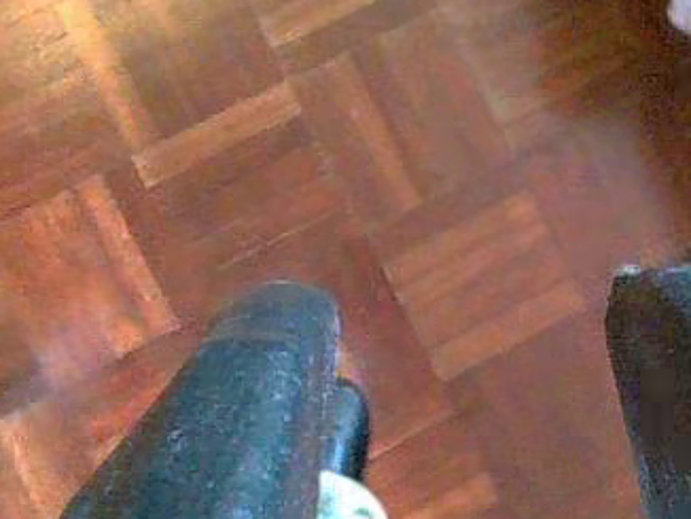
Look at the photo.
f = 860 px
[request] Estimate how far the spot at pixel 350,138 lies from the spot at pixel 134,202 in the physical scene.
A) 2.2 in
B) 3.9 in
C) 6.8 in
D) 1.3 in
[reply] C
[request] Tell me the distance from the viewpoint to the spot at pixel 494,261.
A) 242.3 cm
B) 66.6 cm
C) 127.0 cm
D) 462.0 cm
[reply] B
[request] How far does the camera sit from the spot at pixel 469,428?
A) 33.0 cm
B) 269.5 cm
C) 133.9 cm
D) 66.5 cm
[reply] D
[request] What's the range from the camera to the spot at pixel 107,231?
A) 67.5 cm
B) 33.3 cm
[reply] A
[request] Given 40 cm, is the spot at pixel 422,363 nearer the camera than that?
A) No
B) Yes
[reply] A
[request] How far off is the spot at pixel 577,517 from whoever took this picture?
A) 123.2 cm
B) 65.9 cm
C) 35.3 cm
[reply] B
